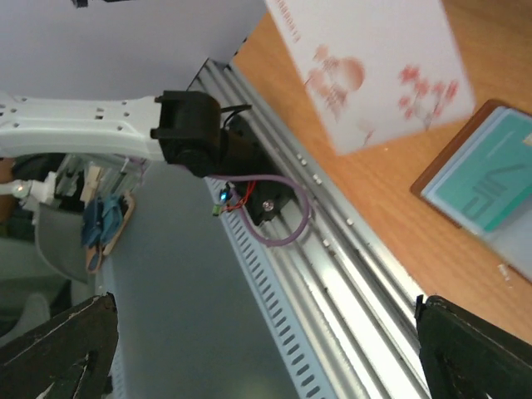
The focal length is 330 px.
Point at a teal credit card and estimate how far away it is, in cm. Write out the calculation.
Pixel: (490, 182)
Opposite edges: (472, 150), (524, 199)
Size in the image = sqrt((524 - 472)^2 + (199 - 150)^2) = 71 px
Real size ≈ 5.5 cm
Depth = focal length * real size / size in the image = 330 * 5.5 / 71 = 25.6 cm
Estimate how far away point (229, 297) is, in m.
0.440
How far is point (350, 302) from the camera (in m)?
0.323
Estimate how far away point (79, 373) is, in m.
0.081
